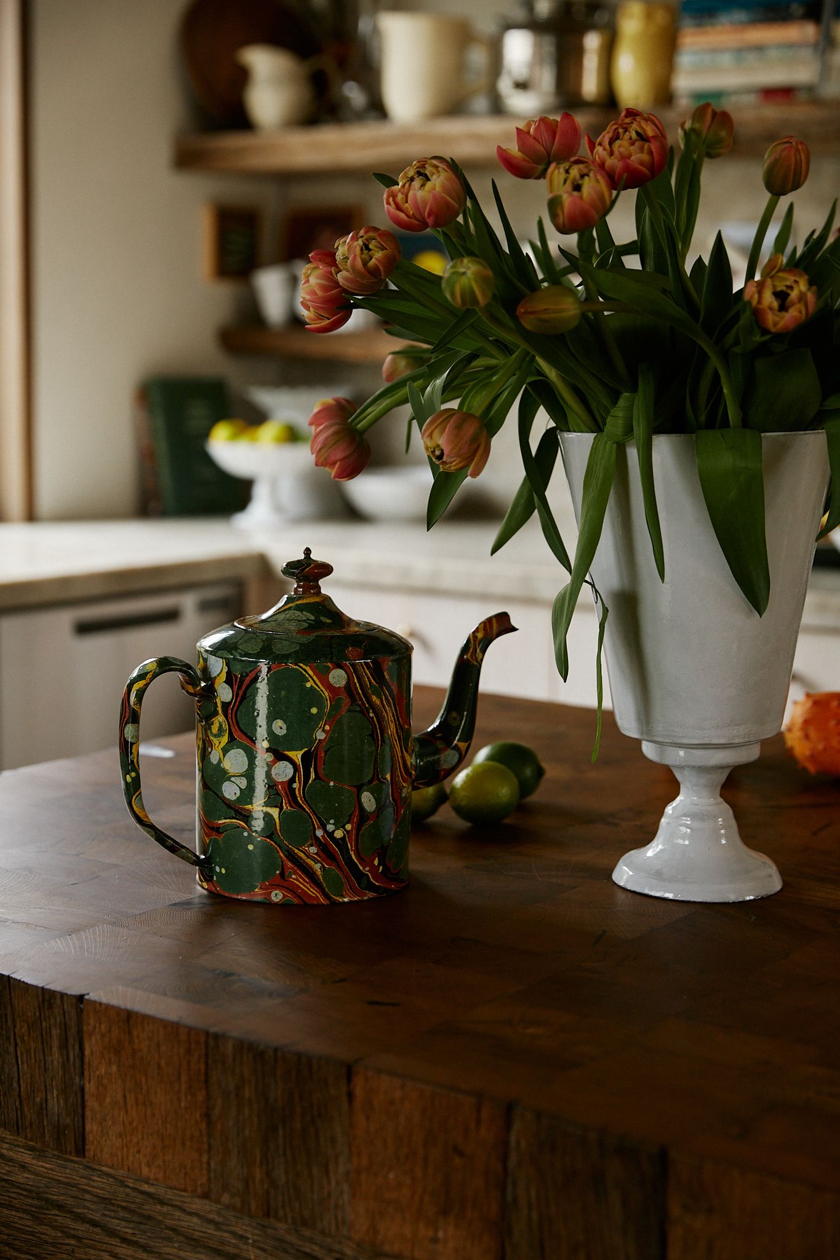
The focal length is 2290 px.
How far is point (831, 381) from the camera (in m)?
1.420
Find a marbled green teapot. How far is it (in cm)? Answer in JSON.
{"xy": [305, 747], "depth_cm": 141.2}
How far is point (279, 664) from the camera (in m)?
1.412
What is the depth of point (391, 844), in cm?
145.2
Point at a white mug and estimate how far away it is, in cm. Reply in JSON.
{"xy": [426, 63], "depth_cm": 344.4}
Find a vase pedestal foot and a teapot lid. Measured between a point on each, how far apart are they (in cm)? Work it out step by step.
Vase pedestal foot: pixel (699, 835), depth ≈ 147.0 cm
Teapot lid: pixel (305, 627), depth ≈ 144.2 cm
Offset in the image plane ≈ 28.5 cm
Depth offset = 147.0 − 144.2 = 2.8 cm
Total distance = √(offset in the image plane² + depth offset²) = √(28.5² + 2.8²) = 28.6 cm
